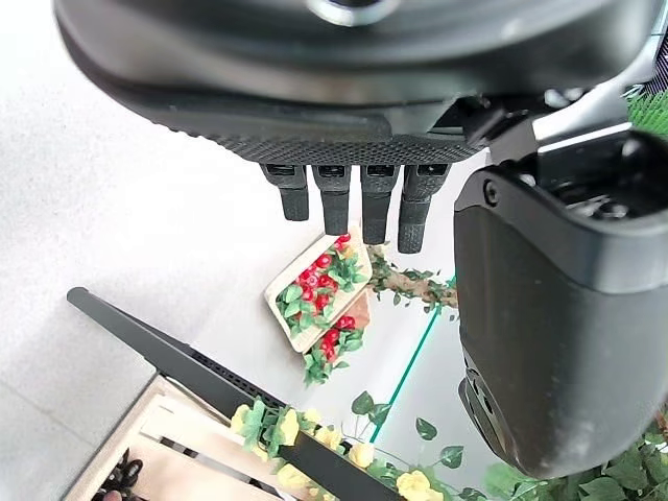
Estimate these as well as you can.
- Which is nearer to the camera, would you say: point (x=487, y=115) or point (x=307, y=249)?
- point (x=487, y=115)
- What is the Euclidean distance between point (x=253, y=192) and point (x=307, y=249)? Roughly is fine.
- about 299 mm
- Which object has the greater depth, point (x=57, y=124) or point (x=432, y=150)?
- point (x=57, y=124)
- What depth does the camera see point (x=253, y=192) at? Roughly is fine.
- about 831 mm
- Please tell me the depth of point (x=362, y=288) as seen from the camera. Roughly is fine.
- about 1254 mm
- Now find how far point (x=432, y=150) is from point (x=57, y=124). Roughly is fine.
- about 653 mm
- From this vantage point, how far off is point (x=218, y=220)? Roughly is fine.
- about 769 mm
